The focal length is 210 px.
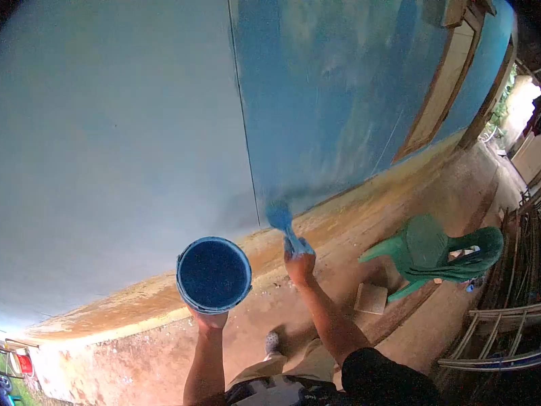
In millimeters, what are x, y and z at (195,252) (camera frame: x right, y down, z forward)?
(-151, 99, 391)

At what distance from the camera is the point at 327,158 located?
22.63 inches

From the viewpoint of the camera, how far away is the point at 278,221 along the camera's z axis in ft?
1.890

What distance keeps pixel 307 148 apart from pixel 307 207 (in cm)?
30.8

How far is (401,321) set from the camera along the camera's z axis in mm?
1222

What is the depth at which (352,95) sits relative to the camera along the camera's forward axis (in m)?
0.404

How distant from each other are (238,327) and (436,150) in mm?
1909

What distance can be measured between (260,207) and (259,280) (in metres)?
0.902

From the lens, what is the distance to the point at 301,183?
0.617 metres

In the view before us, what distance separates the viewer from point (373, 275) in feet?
4.512

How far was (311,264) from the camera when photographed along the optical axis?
0.519 m

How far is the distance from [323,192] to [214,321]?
556 millimetres

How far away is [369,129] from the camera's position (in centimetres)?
54.5

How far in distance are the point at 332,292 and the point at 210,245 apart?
1.256m

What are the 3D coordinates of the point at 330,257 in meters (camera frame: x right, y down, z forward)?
(0.453, 0.407, 1.485)

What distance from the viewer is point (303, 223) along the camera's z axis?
2.945 ft

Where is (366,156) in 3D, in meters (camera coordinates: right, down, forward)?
(0.344, -0.169, 0.676)
